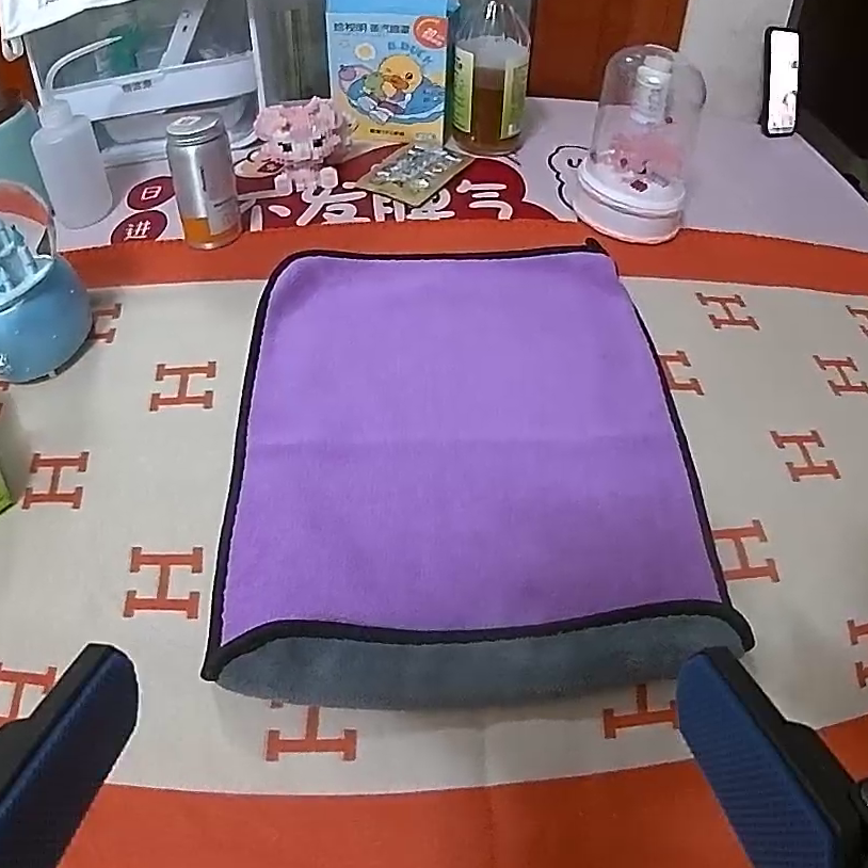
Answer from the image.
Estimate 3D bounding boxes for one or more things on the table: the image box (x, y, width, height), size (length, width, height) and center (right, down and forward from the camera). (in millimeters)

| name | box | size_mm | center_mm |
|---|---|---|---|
| purple towel | [205, 247, 547, 460] | [338, 289, 32] | [21, -7, 407] |

